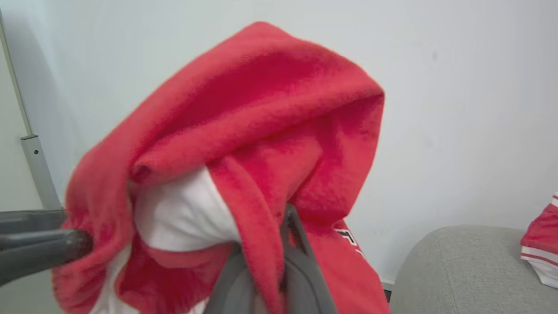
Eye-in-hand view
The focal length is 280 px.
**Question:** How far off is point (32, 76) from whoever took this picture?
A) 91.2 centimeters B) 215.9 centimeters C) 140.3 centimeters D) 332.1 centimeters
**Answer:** A

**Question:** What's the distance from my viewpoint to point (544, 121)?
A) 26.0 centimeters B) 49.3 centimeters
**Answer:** B

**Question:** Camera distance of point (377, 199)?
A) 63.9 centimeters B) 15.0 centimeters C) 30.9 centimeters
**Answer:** A

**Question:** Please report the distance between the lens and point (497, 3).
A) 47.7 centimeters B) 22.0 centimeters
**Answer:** A

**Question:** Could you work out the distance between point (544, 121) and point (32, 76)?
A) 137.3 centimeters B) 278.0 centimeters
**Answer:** A

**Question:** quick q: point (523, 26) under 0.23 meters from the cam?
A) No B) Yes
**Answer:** A

